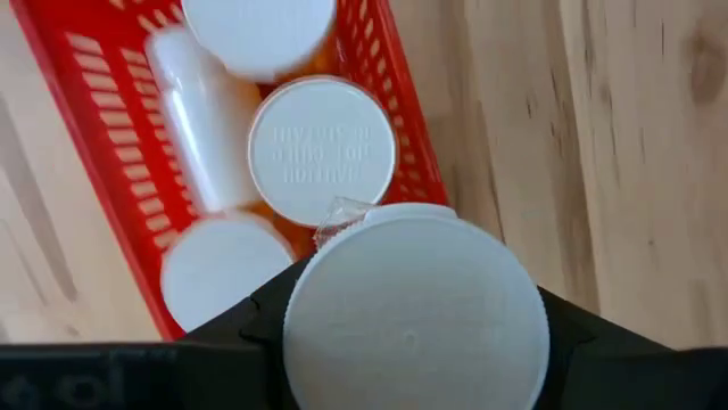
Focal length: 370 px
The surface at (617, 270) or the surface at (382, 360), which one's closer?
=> The surface at (382, 360)
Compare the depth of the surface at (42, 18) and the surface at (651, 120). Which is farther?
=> The surface at (651, 120)
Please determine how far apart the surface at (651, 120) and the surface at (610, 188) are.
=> 3.7 cm
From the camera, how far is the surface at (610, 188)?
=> 18.3 cm
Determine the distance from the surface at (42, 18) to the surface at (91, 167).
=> 5.0 cm
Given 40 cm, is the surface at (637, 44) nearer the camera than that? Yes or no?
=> Yes
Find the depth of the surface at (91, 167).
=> 12.1 cm
